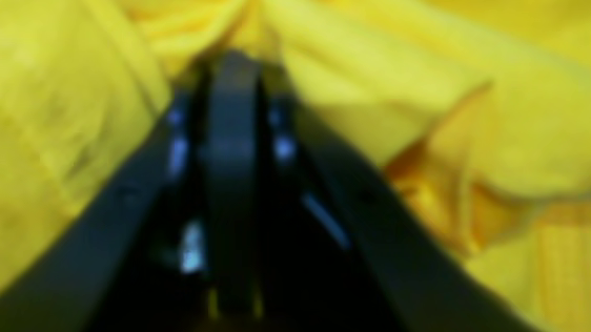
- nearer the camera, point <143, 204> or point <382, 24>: point <143, 204>
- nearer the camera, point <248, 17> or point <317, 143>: point <317, 143>
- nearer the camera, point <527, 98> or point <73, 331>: point <73, 331>
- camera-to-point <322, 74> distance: 11.6 centimetres
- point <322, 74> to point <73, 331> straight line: 7.3 centimetres
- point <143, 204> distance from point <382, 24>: 6.5 centimetres
